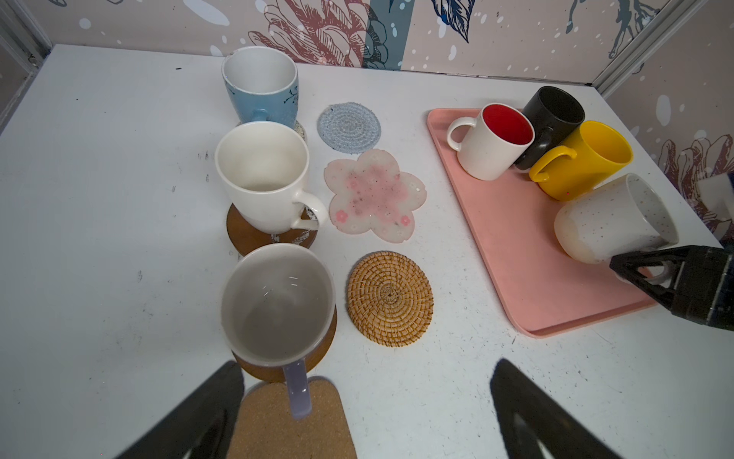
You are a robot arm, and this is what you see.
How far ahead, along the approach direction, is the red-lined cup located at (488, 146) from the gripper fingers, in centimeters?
About 31.9 cm along the axis.

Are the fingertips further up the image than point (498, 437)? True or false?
True.

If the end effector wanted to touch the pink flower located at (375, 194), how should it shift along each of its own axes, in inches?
In the gripper's frame, the offset from the fingertips to the pink flower located at (375, 194) is 0.7 in to the right, 1.8 in down and 11.6 in forward.

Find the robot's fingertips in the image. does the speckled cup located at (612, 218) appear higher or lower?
In the image, the speckled cup located at (612, 218) appears higher than the robot's fingertips.

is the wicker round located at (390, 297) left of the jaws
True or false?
False.

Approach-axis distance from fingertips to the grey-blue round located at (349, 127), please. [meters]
0.388 m or so.

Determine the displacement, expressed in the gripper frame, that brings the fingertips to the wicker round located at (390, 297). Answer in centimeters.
Go 3.3 cm to the right, 12.5 cm down and 17.8 cm forward.

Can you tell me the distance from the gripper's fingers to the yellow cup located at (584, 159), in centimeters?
I estimate 44.2 cm.

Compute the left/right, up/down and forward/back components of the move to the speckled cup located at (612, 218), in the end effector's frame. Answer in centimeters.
In the gripper frame, the offset from the fingertips to the speckled cup located at (612, 218) is 30.8 cm to the right, 5.0 cm down and 22.2 cm forward.

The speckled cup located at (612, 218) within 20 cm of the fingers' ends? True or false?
False.

